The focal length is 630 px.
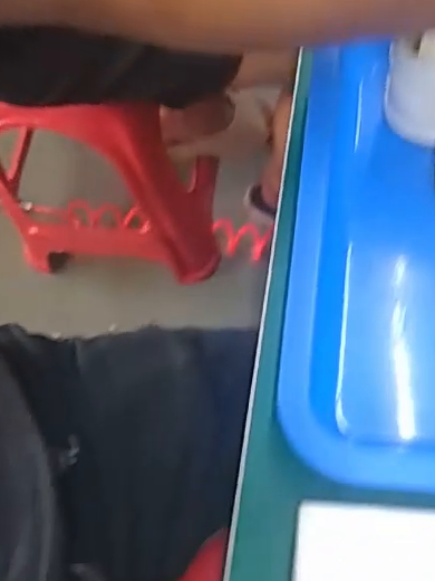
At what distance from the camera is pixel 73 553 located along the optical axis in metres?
0.430

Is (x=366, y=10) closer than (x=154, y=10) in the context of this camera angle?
Yes

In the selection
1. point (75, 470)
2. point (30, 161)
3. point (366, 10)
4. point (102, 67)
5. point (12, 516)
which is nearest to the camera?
point (366, 10)

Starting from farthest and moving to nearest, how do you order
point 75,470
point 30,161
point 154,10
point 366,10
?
point 30,161 > point 75,470 > point 154,10 > point 366,10

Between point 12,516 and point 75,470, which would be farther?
point 75,470

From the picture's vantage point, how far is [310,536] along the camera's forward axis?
0.240 meters

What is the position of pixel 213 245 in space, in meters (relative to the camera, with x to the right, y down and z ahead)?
(-0.003, -0.076, 1.109)

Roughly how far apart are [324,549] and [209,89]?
0.564m

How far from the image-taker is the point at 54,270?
3.998 feet

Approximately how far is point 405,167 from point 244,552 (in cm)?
21.6

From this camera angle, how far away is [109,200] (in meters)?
1.206

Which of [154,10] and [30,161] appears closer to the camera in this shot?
[154,10]

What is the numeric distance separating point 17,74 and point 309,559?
63.6cm

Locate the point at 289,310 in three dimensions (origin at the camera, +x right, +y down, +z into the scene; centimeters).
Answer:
(3.6, 1.0, 30.3)

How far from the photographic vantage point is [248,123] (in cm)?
109.5

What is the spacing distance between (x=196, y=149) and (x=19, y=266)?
1.378ft

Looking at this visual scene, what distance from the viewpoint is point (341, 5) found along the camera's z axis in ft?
0.846

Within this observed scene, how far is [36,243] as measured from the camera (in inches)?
43.64

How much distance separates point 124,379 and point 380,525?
265 millimetres

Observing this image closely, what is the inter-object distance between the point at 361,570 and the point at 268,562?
0.045 metres

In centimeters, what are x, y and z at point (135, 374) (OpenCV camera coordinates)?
(-5.9, 6.3, 46.9)

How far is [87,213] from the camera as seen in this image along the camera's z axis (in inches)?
48.85

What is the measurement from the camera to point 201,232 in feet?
3.525
